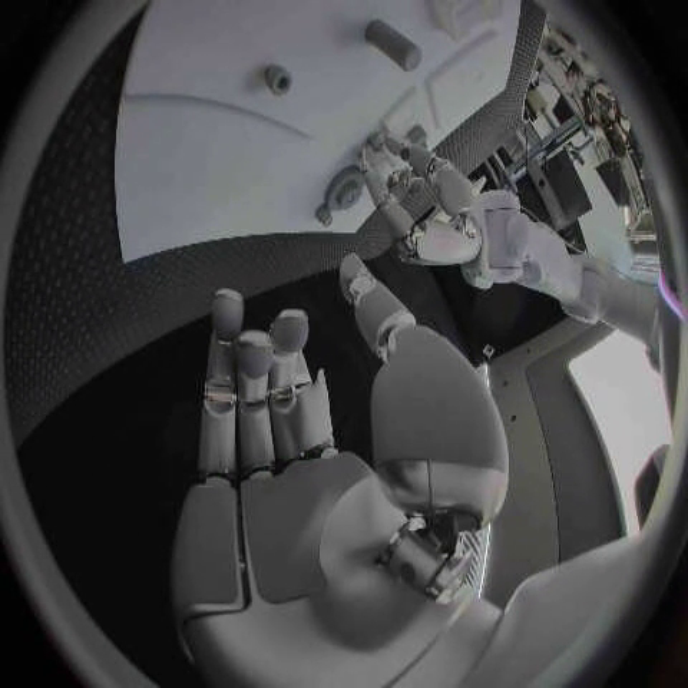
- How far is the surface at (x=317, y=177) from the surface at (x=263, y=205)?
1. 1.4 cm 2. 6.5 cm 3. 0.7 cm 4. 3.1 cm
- 2.
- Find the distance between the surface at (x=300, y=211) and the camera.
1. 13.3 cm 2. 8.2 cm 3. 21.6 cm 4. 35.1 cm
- 3.
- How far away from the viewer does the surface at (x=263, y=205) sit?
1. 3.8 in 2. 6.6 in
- 2.
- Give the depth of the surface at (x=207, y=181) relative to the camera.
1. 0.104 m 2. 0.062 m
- 1.
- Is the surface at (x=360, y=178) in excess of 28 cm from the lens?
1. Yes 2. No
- 2.
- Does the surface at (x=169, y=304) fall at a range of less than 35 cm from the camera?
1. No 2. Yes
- 2.
